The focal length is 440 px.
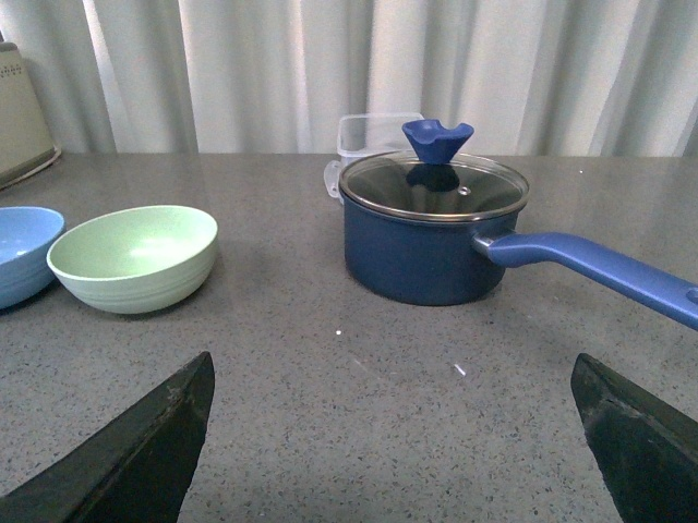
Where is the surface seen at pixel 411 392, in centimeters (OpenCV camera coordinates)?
(4.3, 8.7, 29.8)

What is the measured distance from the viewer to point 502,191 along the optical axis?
0.374m

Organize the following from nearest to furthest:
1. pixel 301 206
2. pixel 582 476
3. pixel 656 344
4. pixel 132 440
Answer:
pixel 132 440 → pixel 582 476 → pixel 656 344 → pixel 301 206

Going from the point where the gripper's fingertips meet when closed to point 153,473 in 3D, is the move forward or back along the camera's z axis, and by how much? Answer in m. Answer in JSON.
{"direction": "back", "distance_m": 0.026}

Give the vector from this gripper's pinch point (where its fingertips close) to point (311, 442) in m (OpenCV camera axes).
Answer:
(-0.031, 0.085, 0.164)

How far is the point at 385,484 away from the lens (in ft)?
0.792

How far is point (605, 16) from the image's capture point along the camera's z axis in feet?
2.203

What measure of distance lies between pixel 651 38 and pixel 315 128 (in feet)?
1.898

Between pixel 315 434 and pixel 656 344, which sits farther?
pixel 656 344

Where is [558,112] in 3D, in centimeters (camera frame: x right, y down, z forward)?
(37.5, -27.7, 77.3)

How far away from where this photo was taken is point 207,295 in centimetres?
39.8

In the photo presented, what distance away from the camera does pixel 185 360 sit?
0.326m

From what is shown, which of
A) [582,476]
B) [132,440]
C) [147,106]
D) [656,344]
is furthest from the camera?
[147,106]

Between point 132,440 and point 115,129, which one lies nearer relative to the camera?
point 132,440

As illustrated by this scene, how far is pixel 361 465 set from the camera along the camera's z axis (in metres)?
0.251

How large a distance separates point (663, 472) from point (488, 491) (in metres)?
0.187

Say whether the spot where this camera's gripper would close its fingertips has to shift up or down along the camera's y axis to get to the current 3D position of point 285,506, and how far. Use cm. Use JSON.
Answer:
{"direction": "down", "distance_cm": 10.6}

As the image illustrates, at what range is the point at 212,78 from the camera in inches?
28.37

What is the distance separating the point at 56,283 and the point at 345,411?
317 millimetres

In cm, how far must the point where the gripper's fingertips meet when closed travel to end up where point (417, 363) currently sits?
23.3

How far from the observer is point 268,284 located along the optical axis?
1.359 ft

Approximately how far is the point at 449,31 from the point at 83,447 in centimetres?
77.3

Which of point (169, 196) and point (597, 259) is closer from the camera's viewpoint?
point (597, 259)

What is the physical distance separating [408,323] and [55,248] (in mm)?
304

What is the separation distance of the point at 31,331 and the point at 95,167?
1.484ft

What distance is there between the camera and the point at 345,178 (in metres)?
0.401

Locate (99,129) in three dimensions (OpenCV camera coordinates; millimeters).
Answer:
(-456, -252, 786)
